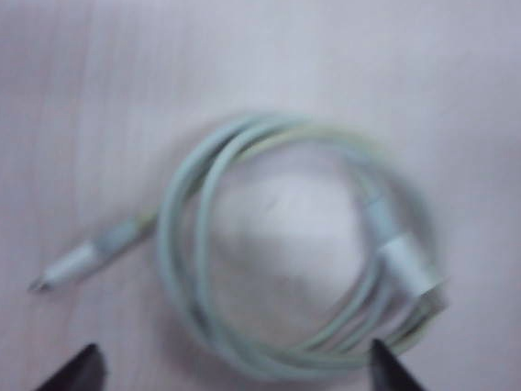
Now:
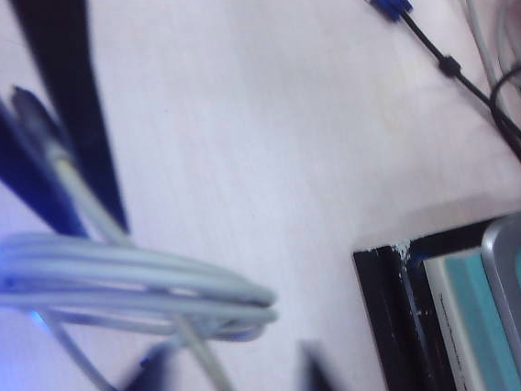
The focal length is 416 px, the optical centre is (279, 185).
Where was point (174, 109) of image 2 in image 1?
out of view
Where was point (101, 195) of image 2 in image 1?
moved
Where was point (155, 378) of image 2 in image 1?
on the gripper
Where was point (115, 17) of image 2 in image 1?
out of view
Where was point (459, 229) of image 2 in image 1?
out of view
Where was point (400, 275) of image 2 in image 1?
out of view
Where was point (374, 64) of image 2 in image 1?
out of view
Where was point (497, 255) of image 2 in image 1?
out of view
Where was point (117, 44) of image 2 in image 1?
out of view
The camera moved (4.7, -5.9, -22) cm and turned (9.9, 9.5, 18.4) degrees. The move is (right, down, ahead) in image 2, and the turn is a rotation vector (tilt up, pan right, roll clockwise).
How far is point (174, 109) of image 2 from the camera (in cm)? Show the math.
Same point in image 1: out of view, so can't triangulate
Estimated depth ≈ 36.9 cm
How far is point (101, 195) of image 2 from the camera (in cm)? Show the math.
Same point in image 1: it moved, so can't triangulate
Estimated depth ≈ 8.2 cm
